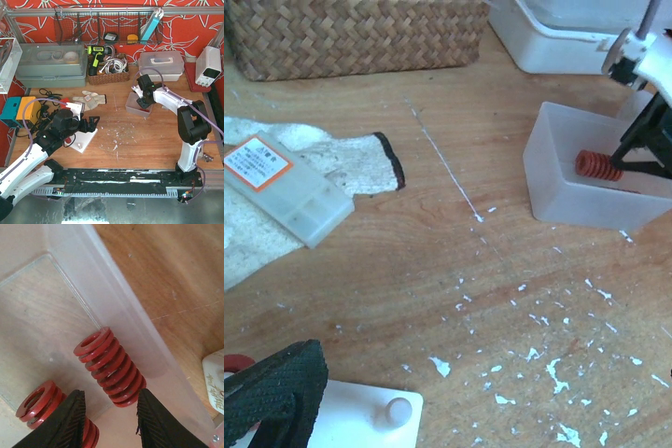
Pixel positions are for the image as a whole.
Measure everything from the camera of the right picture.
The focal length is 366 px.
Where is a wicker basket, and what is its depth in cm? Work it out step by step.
Location: (349, 33)
Endpoints: (229, 40), (480, 40)
Span in pixels = 480 - 229 = 251 px
True span ≈ 25.2 cm
Distance = focal length · true span / span in pixels = 366 · 25.2 / 251 = 36.7 cm
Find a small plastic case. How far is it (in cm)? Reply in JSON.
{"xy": [284, 187], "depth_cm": 27.5}
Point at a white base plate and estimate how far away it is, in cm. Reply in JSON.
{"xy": [368, 410], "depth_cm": 22.7}
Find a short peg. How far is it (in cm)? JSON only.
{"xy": [398, 407], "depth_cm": 18.0}
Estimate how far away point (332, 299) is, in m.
0.268
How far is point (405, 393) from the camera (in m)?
0.242
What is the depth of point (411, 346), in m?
0.270
